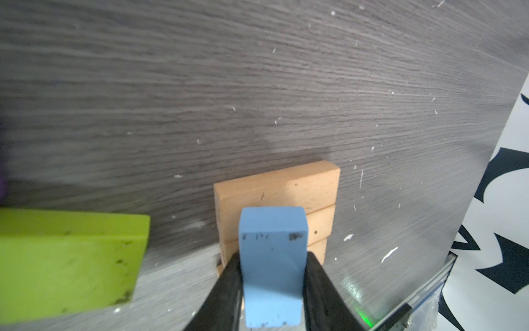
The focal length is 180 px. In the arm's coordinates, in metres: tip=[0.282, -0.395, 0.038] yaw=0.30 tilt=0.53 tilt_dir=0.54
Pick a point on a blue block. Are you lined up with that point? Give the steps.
Blue block: pixel (272, 229)
Spot straight below the gripper: (269, 264)
Gap right in the picture ~ -0.004 m
Gap up in the picture ~ 0.030 m
Picture right, in the arm's axes = (cos(yaw), sin(yaw)) = (cos(0.30), sin(0.30)) = (0.955, 0.296)
Picture up, in the arm's axes = (-sin(yaw), cos(yaw)) = (-0.296, 0.955)
Move = gap right * picture right + gap up * picture up = -0.004 * (0.955, 0.296) + 0.030 * (-0.296, 0.955) = (-0.013, 0.027) m
New position = tip + move = (0.282, -0.395) + (-0.013, 0.027) = (0.269, -0.368) m
Distance to move = sqrt((-0.013)**2 + 0.027**2) = 0.030 m
Lined up (within 0.02 m)? 0.030 >= 0.02, so no
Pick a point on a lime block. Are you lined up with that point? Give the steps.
Lime block: pixel (65, 251)
Spot straight below the gripper: (269, 264)
Gap right in the picture ~ -0.069 m
Gap up in the picture ~ 0.034 m
Picture right, in the arm's axes = (cos(yaw), sin(yaw)) = (cos(0.30), sin(0.30)) = (0.955, 0.296)
Picture up, in the arm's axes = (-sin(yaw), cos(yaw)) = (-0.296, 0.955)
Move = gap right * picture right + gap up * picture up = -0.069 * (0.955, 0.296) + 0.034 * (-0.296, 0.955) = (-0.076, 0.012) m
New position = tip + move = (0.282, -0.395) + (-0.076, 0.012) = (0.206, -0.383) m
Distance to move = sqrt((-0.076)**2 + 0.012**2) = 0.077 m
Lined up (within 0.02 m)? 0.077 >= 0.02, so no
